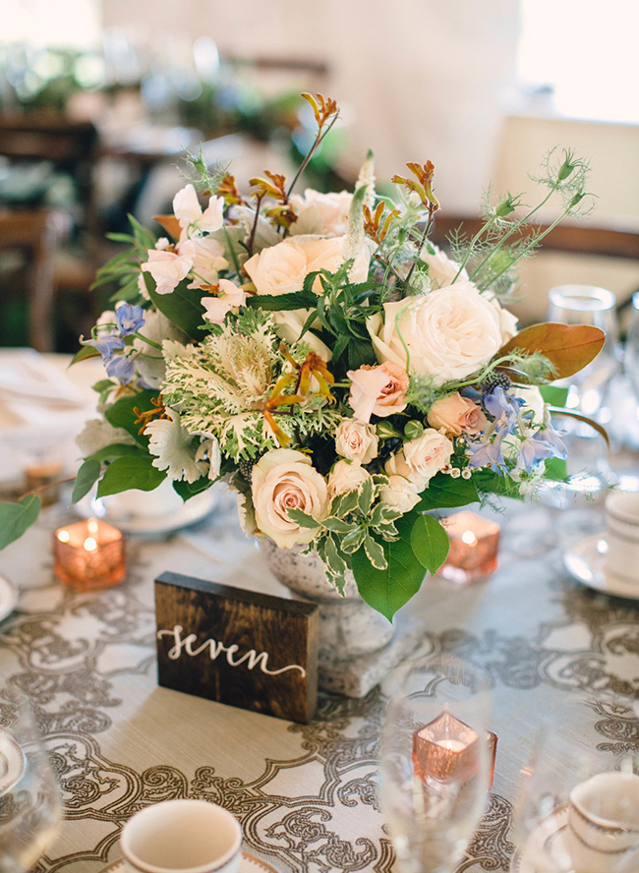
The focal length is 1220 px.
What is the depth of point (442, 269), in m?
0.941
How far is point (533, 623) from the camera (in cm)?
109.9
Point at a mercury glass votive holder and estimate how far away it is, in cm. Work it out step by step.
Pixel: (88, 554)
Opposite edges: (53, 542), (125, 568)
Size in pixels = sqrt((125 - 53)**2 + (568 - 542)**2) = 77 px
True size ~ 7.1 cm
Distance from the camera = focal length * true size / size in pixels = 1220 * 7.1 / 77 = 112.5 cm
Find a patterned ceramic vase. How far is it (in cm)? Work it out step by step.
Pixel: (334, 609)
Opposite edges: (265, 540), (375, 651)
Size in pixels = sqrt((375 - 265)**2 + (651 - 540)**2) = 156 px
True size ~ 12.9 cm
Distance from the camera = focal length * true size / size in pixels = 1220 * 12.9 / 156 = 100.9 cm
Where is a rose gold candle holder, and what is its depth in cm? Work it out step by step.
Pixel: (449, 750)
Opposite edges: (413, 745), (494, 755)
Size in pixels = sqrt((494 - 413)**2 + (755 - 745)**2) = 82 px
True size ~ 5.7 cm
Distance from the camera = focal length * true size / size in pixels = 1220 * 5.7 / 82 = 84.8 cm
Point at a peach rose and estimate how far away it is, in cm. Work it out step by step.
Pixel: (438, 332)
Opposite edges: (371, 337), (500, 326)
Size in pixels = sqrt((500 - 371)**2 + (337 - 326)**2) = 129 px
True size ~ 9.3 cm
Distance from the camera = focal length * true size / size in pixels = 1220 * 9.3 / 129 = 88.0 cm
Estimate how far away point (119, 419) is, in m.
0.986
